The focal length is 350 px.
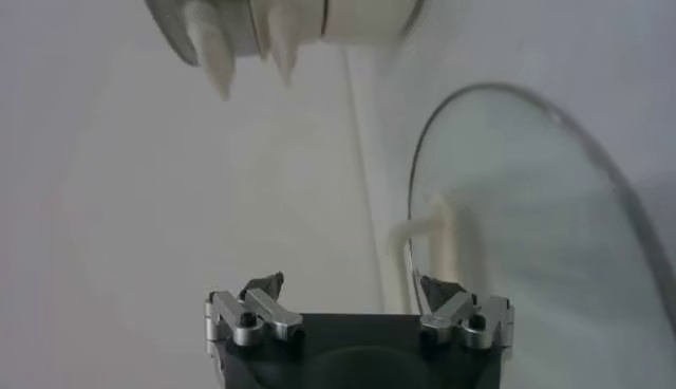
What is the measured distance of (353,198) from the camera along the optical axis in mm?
613

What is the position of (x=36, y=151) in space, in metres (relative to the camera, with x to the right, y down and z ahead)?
(-0.503, -0.073, 0.570)

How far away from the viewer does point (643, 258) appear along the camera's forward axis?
0.143m

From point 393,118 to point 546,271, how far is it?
253 millimetres

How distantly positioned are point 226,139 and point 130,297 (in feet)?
0.995

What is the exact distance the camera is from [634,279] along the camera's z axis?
148 mm

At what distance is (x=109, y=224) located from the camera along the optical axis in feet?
1.865

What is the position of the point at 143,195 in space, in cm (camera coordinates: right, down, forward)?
(-33.0, -0.1, 58.0)

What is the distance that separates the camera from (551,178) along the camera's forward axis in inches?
7.28

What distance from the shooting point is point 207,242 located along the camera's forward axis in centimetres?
58.3

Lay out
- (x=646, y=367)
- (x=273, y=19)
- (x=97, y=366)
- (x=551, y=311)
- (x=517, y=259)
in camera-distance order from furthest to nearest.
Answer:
(x=97, y=366) → (x=273, y=19) → (x=517, y=259) → (x=551, y=311) → (x=646, y=367)

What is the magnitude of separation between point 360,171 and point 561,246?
0.434 metres

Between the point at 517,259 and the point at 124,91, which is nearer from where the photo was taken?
the point at 517,259

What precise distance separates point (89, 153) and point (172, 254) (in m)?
0.221

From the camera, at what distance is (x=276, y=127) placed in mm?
621

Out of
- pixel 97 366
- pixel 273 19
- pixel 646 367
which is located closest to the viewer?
pixel 646 367

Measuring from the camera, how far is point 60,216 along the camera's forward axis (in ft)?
1.844

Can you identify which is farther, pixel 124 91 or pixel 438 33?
pixel 124 91

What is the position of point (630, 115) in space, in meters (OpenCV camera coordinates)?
(0.118, -0.033, 0.140)

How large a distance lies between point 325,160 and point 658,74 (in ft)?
1.681

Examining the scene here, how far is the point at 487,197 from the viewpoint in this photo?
0.244 metres

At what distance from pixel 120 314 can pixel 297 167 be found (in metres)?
0.372

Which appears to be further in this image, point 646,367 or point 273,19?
point 273,19
